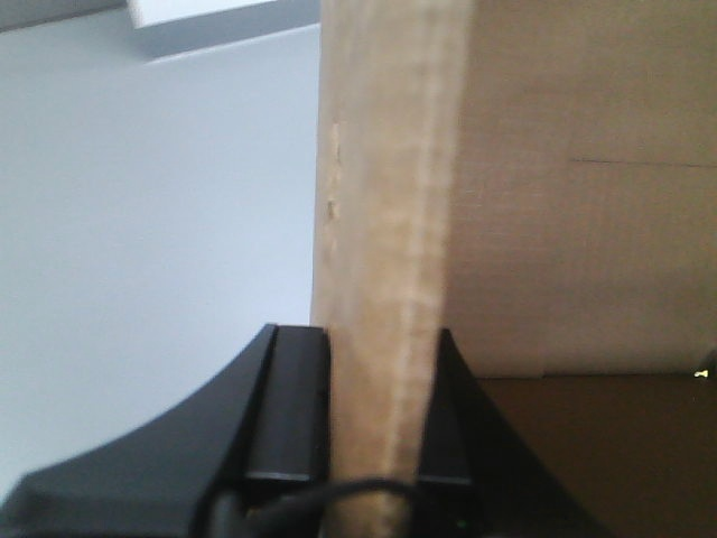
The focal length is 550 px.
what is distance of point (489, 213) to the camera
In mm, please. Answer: Approximately 323 millimeters
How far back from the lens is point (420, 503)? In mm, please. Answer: Approximately 69 millimeters
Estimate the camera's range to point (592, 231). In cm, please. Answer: Approximately 32.7 centimeters
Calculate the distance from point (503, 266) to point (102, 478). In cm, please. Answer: Approximately 29.3 centimeters
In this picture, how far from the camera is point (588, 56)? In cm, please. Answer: Approximately 29.8 centimeters
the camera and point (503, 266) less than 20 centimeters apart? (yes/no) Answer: No
